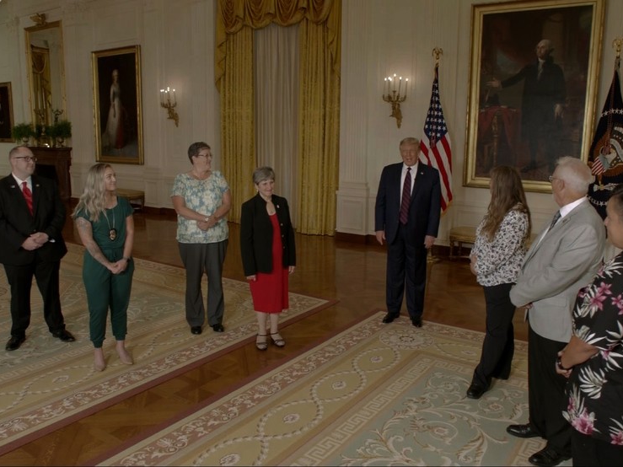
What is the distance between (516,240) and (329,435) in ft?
5.35

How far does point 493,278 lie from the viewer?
340 centimetres

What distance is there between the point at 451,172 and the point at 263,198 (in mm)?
4394

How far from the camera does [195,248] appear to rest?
468 centimetres

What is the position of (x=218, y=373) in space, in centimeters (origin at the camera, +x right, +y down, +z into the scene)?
(-70, 107, 406)

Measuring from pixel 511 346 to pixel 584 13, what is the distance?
203 inches

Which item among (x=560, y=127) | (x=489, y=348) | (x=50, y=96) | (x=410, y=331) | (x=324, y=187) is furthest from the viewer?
(x=50, y=96)

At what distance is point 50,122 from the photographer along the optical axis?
1441 cm

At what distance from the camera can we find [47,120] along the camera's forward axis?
14418mm

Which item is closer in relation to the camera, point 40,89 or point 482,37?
point 482,37

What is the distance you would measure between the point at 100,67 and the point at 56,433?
37.2 ft

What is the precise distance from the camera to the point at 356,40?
8796 mm

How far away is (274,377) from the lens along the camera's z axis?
3.96m

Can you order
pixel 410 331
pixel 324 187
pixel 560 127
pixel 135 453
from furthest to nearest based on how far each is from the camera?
1. pixel 324 187
2. pixel 560 127
3. pixel 410 331
4. pixel 135 453

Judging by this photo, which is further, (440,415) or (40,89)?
(40,89)

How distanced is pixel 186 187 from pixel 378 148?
192 inches

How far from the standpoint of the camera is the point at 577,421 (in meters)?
2.09

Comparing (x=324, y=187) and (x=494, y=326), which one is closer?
(x=494, y=326)

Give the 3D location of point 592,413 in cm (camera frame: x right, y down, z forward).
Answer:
(108, 69, 204)

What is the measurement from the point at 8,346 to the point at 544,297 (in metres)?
4.18

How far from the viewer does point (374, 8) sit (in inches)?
335

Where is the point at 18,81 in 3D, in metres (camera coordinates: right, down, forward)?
(-8.17, -4.24, 15.00)

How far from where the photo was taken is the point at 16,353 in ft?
14.6
